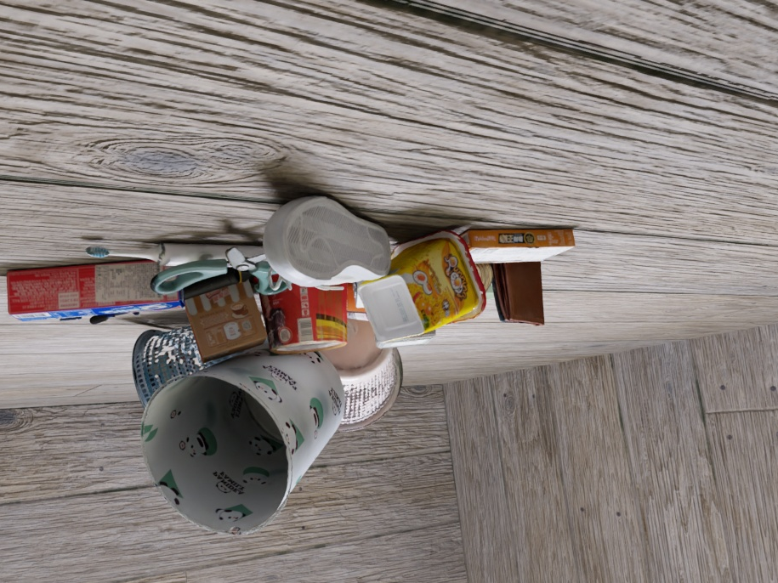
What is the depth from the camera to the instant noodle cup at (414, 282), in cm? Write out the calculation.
Edge pixels: (365, 310), (477, 266)
Real size across the view: about 14.5 cm
Size in pixels = sqrt((477 - 365)^2 + (310 - 266)^2) = 120 px
Focal length: about 780 px
Distance = focal length * real size / size in pixels = 780 * 14.5 / 120 = 94.2 cm
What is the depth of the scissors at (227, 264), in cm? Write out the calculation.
Edge pixels: (150, 283), (289, 283)
Real size across the view: about 16.4 cm
Size in pixels = 289 - 150 = 139 px
Distance = focal length * real size / size in pixels = 780 * 16.4 / 139 = 92.0 cm
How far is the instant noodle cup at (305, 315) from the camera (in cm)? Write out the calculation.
Edge pixels: (265, 319), (347, 319)
Real size across the view: about 11.6 cm
Size in pixels = 347 - 265 = 82 px
Distance = focal length * real size / size in pixels = 780 * 11.6 / 82 = 110.3 cm
